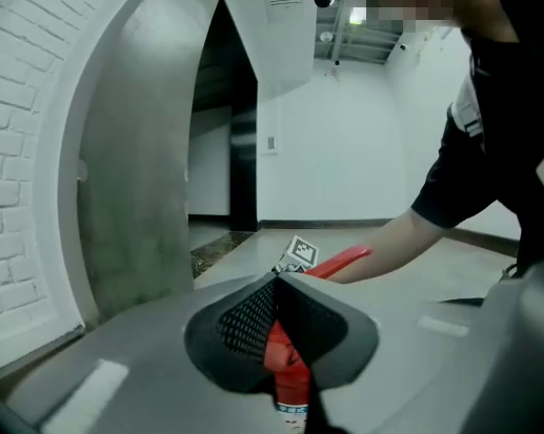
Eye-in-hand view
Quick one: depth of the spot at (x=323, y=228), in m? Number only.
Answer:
2.48
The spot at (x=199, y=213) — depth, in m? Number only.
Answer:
3.20
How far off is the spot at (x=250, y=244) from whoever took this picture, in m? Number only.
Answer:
1.82
